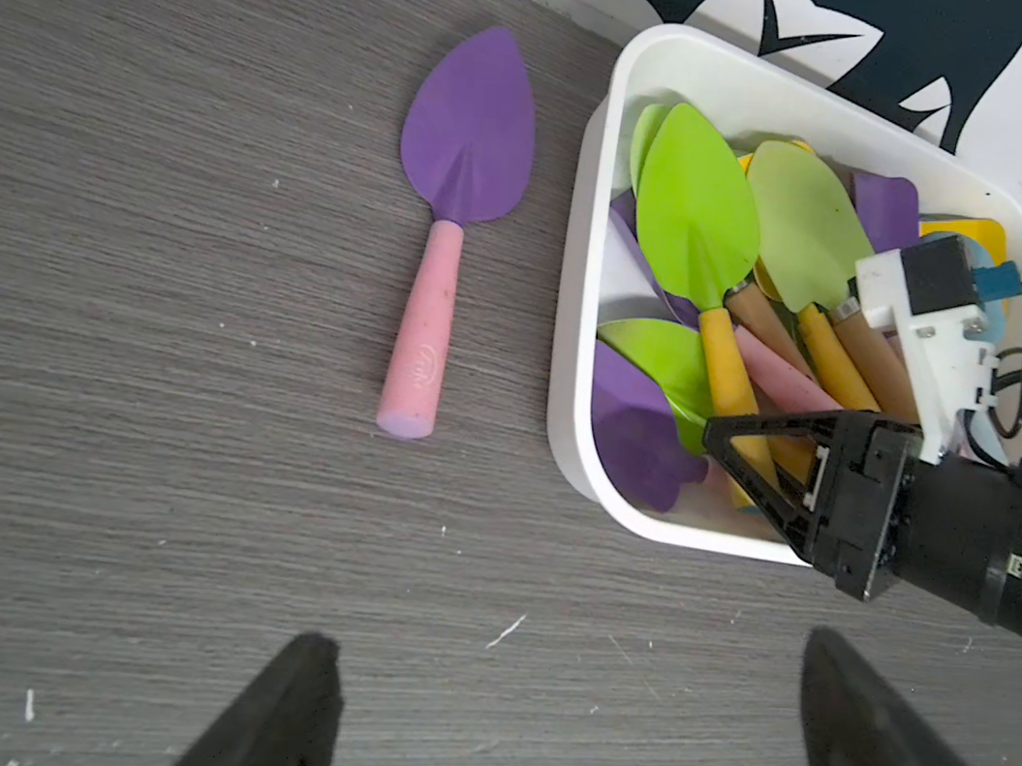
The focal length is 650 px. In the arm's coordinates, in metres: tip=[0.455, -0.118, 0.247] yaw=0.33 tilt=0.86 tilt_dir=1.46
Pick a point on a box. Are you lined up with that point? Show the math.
Box: pixel (572, 309)
Spot straight below the gripper: (330, 564)
Error right in the image: about 0.094 m
Error up in the image: about 0.107 m
Image right, in the arm's axes = (cos(yaw), sin(yaw)) = (cos(0.33), sin(0.33)) = (0.946, 0.324)
Image up, in the arm's axes = (-sin(yaw), cos(yaw)) = (-0.324, 0.946)
Move = error right * image right + error up * image up = 0.094 * (0.946, 0.324) + 0.107 * (-0.324, 0.946) = (0.054, 0.132) m
Target = tip + move = (0.455, -0.118) + (0.054, 0.132) = (0.509, 0.014) m
Length of the move = sqrt(0.054^2 + 0.132^2) = 0.143 m
Lined up (within 0.02 m)? 0.143 >= 0.02, so no
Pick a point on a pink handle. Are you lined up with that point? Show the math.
Pink handle: pixel (422, 332)
Spot straight below the gripper: (330, 564)
Error right in the image: about 0.029 m
Error up in the image: about 0.096 m
Image right, in the arm's axes = (cos(yaw), sin(yaw)) = (cos(0.33), sin(0.33)) = (0.946, 0.324)
Image up, in the arm's axes = (-sin(yaw), cos(yaw)) = (-0.324, 0.946)
Move = error right * image right + error up * image up = 0.029 * (0.946, 0.324) + 0.096 * (-0.324, 0.946) = (-0.004, 0.100) m
Target = tip + move = (0.455, -0.118) + (-0.004, 0.100) = (0.451, -0.018) m
Length of the move = sqrt((-0.004)^2 + 0.100^2) = 0.100 m
Lined up (within 0.02 m)? 0.100 >= 0.02, so no
